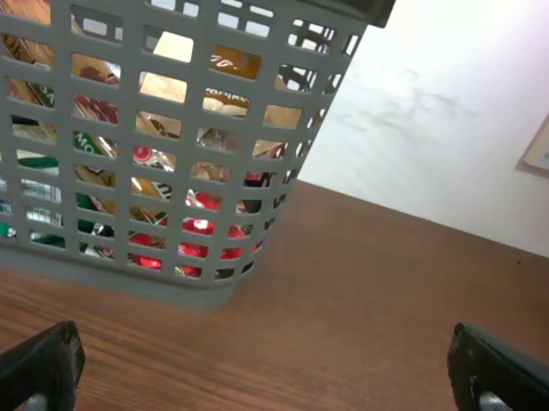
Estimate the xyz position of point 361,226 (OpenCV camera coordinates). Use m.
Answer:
(0.128, 0.031, 0.550)

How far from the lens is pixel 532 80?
1.706 ft

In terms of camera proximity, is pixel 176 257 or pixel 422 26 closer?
pixel 176 257

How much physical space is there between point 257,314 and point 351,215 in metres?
0.282

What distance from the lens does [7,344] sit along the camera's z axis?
0.823 ft

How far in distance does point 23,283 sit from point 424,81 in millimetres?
546

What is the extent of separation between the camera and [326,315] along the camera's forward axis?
36.7cm

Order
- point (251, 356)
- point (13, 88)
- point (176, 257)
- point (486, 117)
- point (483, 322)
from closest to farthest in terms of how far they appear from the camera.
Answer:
point (13, 88)
point (176, 257)
point (251, 356)
point (483, 322)
point (486, 117)

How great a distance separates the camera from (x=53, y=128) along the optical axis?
0.234 m

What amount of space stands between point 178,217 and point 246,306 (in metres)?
0.132

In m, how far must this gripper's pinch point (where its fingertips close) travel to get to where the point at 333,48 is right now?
0.166

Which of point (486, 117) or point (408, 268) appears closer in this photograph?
point (408, 268)

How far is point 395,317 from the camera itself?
1.287 ft

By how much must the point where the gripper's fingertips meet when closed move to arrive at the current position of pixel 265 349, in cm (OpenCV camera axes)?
(-0.5, 8.6, 21.5)

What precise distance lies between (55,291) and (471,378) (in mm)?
312

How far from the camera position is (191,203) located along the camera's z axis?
252 millimetres

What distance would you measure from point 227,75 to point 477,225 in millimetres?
583

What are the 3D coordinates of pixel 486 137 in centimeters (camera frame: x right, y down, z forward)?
(32.1, -10.3, 56.5)

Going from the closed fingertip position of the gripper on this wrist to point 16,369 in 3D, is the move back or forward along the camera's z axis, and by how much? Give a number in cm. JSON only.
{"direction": "back", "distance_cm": 2.5}

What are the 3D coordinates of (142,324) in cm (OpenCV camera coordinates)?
(-10.7, 9.6, 29.6)

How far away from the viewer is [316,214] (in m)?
0.547

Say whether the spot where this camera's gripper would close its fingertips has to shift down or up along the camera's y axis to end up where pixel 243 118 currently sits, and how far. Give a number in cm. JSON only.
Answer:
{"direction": "up", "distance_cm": 8.5}

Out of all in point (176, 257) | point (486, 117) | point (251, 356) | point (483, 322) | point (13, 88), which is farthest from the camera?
point (486, 117)

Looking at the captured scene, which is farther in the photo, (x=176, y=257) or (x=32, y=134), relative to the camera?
(x=176, y=257)

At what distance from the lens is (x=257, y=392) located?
275mm

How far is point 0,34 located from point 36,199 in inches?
4.27

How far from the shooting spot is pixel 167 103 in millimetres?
209
